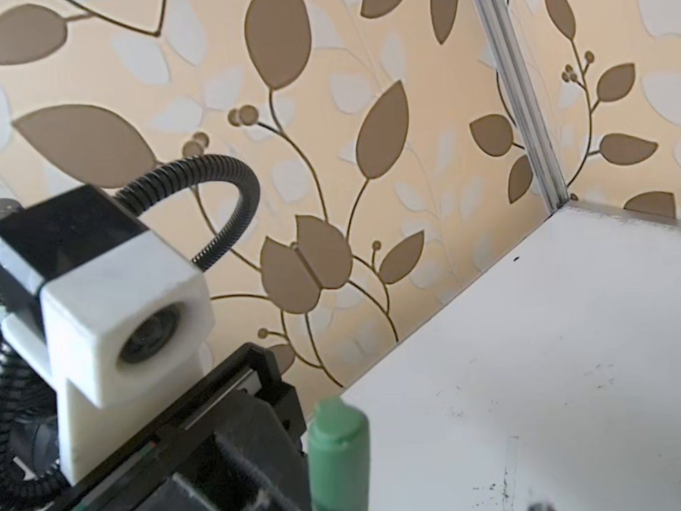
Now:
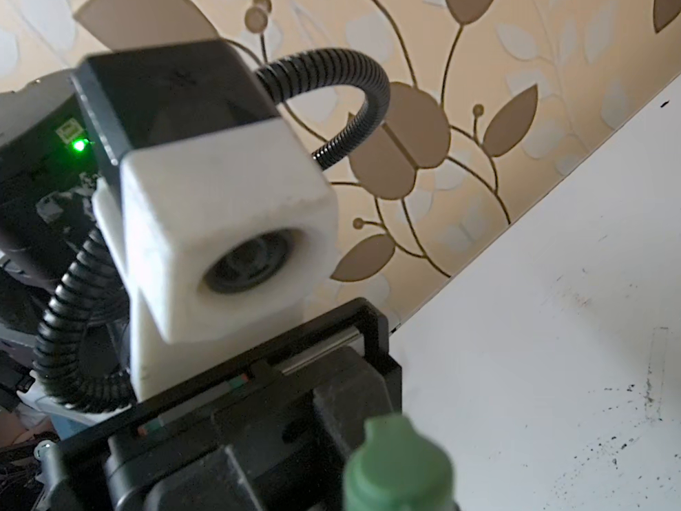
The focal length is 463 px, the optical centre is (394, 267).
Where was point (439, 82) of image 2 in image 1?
[346, 220]
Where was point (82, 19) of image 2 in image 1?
[20, 127]
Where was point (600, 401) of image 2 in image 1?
[470, 499]
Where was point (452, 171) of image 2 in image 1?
[352, 293]
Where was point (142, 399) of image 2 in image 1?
moved
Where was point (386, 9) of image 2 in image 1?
[308, 159]
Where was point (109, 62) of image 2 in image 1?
moved
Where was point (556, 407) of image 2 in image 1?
[435, 506]
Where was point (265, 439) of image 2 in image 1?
moved
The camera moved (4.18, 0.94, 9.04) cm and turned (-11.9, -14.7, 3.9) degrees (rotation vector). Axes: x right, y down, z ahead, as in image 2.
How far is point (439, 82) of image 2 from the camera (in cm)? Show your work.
Same point in image 1: (346, 220)
Lens distortion: small, but non-square pixels can throw off triangulation
Depth ≈ 64.3 cm
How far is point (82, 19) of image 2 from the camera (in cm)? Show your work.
Same point in image 1: (20, 127)
Lens distortion: small, but non-square pixels can throw off triangulation
Depth ≈ 53.3 cm
